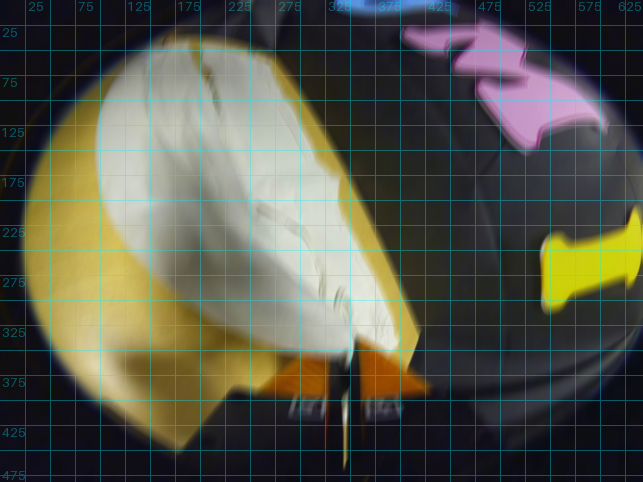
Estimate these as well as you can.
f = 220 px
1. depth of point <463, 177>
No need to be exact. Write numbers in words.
Twelve inches
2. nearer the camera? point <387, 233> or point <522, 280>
Point <522, 280>
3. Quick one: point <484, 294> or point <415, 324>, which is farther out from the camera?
Point <415, 324>
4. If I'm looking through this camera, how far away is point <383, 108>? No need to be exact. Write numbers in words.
Fourteen inches
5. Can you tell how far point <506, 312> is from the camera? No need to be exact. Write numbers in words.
Twelve inches
